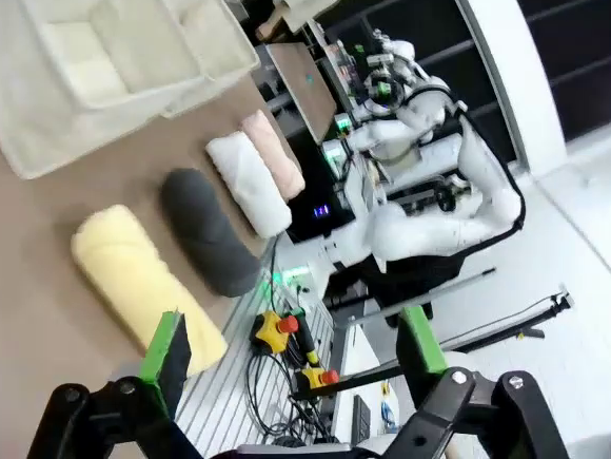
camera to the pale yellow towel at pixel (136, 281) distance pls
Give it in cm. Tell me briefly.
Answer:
Approximately 37.4 centimetres.
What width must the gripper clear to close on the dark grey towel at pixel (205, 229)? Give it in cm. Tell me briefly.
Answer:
Close to 8.3 centimetres.
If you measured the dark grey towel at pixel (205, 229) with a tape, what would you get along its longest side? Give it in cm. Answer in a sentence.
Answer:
My estimate is 21.0 centimetres.
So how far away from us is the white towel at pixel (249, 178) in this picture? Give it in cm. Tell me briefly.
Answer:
Approximately 70.1 centimetres.
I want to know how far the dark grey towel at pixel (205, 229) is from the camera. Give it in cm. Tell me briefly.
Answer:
Approximately 52.7 centimetres.
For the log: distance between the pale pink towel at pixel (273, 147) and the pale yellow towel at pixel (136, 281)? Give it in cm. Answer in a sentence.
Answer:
The distance is about 55.4 centimetres.
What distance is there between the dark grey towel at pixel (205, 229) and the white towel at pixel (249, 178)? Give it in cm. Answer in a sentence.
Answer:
They're about 19.8 centimetres apart.
